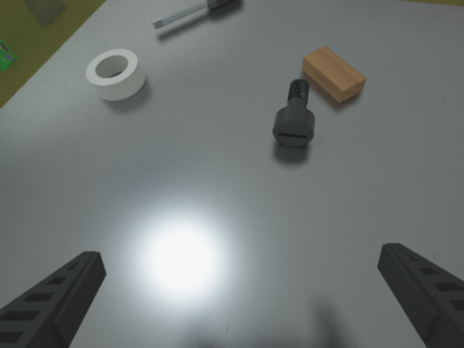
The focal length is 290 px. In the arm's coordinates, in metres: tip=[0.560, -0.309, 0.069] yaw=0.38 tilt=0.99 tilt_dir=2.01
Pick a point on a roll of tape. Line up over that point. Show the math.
Roll of tape: at (111, 67)
Going straight down, the gripper lands at: (252, 291)
Error right in the image: about -0.130 m
Error up in the image: about 0.212 m
Image right, in the arm's axes = (cos(yaw), sin(yaw)) = (cos(0.38), sin(0.38)) = (0.929, 0.371)
Image up, in the arm's axes = (-sin(yaw), cos(yaw)) = (-0.371, 0.929)
Move = error right * image right + error up * image up = -0.130 * (0.929, 0.371) + 0.212 * (-0.371, 0.929) = (-0.199, 0.149) m
Goal = tip + move = (0.560, -0.309) + (-0.199, 0.149) = (0.361, -0.160) m
Length of the move = sqrt((-0.199)^2 + 0.149^2) = 0.249 m
Lined up already (within 0.02 m)? 0.249 >= 0.02, so no
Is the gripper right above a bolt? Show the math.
Bolt: at (295, 118)
Going straight down, the gripper lands at: (252, 291)
Error right in the image: about 0.037 m
Error up in the image: about 0.108 m
Image right, in the arm's axes = (cos(yaw), sin(yaw)) = (cos(0.38), sin(0.38)) = (0.929, 0.371)
Image up, in the arm's axes = (-sin(yaw), cos(yaw)) = (-0.371, 0.929)
Move = error right * image right + error up * image up = 0.037 * (0.929, 0.371) + 0.108 * (-0.371, 0.929) = (-0.006, 0.114) m
Goal = tip + move = (0.560, -0.309) + (-0.006, 0.114) = (0.554, -0.195) m
Length of the move = sqrt((-0.006)^2 + 0.114^2) = 0.114 m
Lined up (within 0.02 m)? 0.114 >= 0.02, so no
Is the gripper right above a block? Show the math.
Block: at (333, 73)
Going straight down, the gripper lands at: (252, 291)
Error right in the image: about 0.077 m
Error up in the image: about 0.166 m
Image right, in the arm's axes = (cos(yaw), sin(yaw)) = (cos(0.38), sin(0.38)) = (0.929, 0.371)
Image up, in the arm's axes = (-sin(yaw), cos(yaw)) = (-0.371, 0.929)
Move = error right * image right + error up * image up = 0.077 * (0.929, 0.371) + 0.166 * (-0.371, 0.929) = (0.010, 0.183) m
Goal = tip + move = (0.560, -0.309) + (0.010, 0.183) = (0.570, -0.126) m
Length of the move = sqrt(0.010^2 + 0.183^2) = 0.183 m
Lined up (within 0.02 m)? 0.183 >= 0.02, so no
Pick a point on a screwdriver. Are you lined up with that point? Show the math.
Screwdriver: at (185, 11)
Going straight down, the gripper lands at: (252, 291)
Error right in the image: about -0.058 m
Error up in the image: about 0.288 m
Image right, in the arm's axes = (cos(yaw), sin(yaw)) = (cos(0.38), sin(0.38)) = (0.929, 0.371)
Image up, in the arm's axes = (-sin(yaw), cos(yaw)) = (-0.371, 0.929)
Move = error right * image right + error up * image up = -0.058 * (0.929, 0.371) + 0.288 * (-0.371, 0.929) = (-0.161, 0.246) m
Goal = tip + move = (0.560, -0.309) + (-0.161, 0.246) = (0.399, -0.063) m
Length of the move = sqrt((-0.161)^2 + 0.246^2) = 0.294 m
Lined up (within 0.02 m)? 0.294 >= 0.02, so no
